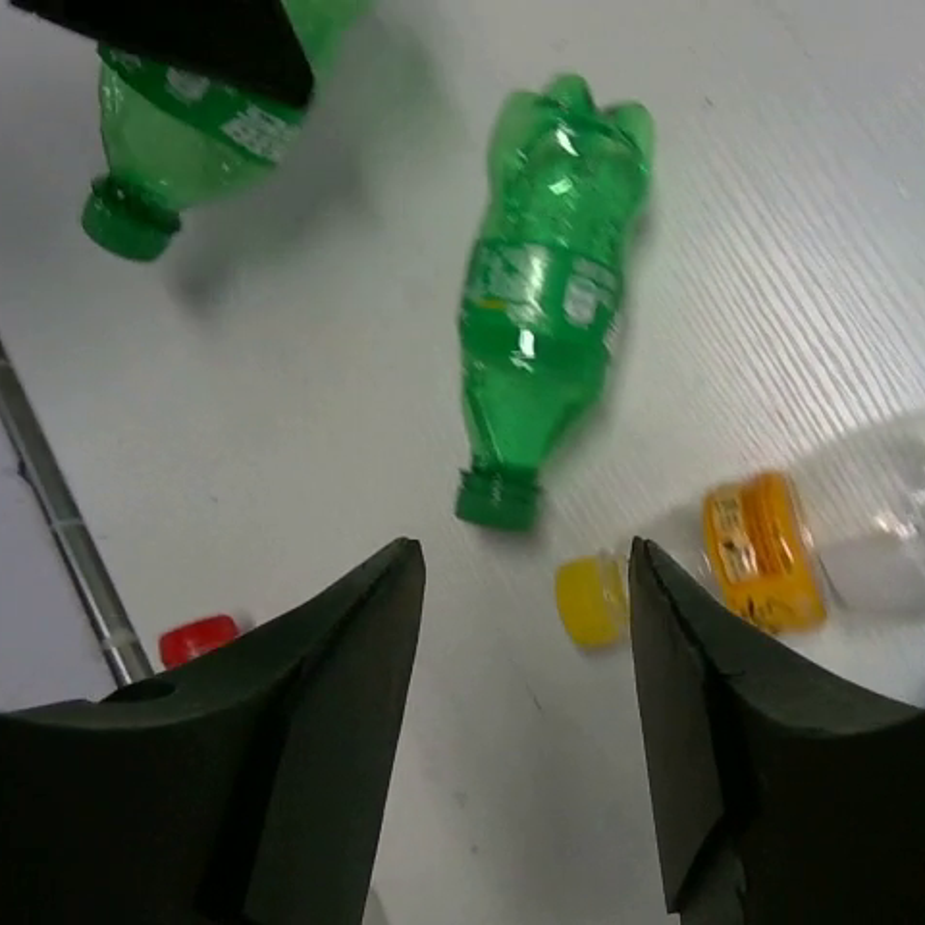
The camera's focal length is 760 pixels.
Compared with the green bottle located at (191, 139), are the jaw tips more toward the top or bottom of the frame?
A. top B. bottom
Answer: B. bottom
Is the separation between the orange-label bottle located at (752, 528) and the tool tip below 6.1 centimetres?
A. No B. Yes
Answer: A. No
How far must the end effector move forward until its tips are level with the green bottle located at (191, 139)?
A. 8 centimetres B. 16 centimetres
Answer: B. 16 centimetres
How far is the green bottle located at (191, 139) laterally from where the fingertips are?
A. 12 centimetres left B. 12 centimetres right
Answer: A. 12 centimetres left
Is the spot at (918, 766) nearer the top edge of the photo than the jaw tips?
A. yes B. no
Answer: B. no
